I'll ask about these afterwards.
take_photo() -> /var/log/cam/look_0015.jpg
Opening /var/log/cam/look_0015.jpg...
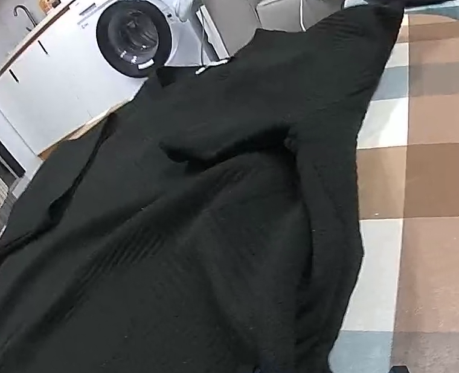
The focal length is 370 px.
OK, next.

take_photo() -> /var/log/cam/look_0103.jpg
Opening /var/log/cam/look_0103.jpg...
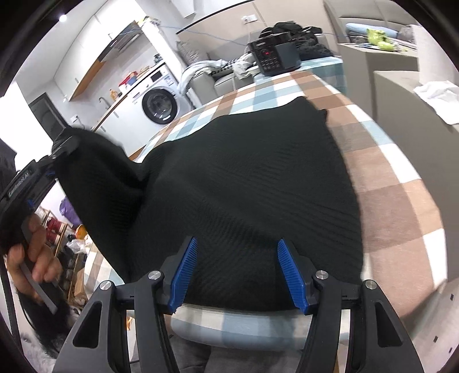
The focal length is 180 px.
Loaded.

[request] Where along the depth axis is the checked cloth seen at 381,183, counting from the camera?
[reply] 140 mm
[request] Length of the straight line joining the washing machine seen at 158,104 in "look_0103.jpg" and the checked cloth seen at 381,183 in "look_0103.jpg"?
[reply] 2301 mm
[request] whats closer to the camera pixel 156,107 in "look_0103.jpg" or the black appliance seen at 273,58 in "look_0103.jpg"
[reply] the black appliance seen at 273,58 in "look_0103.jpg"
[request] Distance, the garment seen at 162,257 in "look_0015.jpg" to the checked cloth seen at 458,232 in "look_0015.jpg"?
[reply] 177 mm
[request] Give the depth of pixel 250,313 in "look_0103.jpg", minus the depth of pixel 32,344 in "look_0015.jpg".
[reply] -127 mm
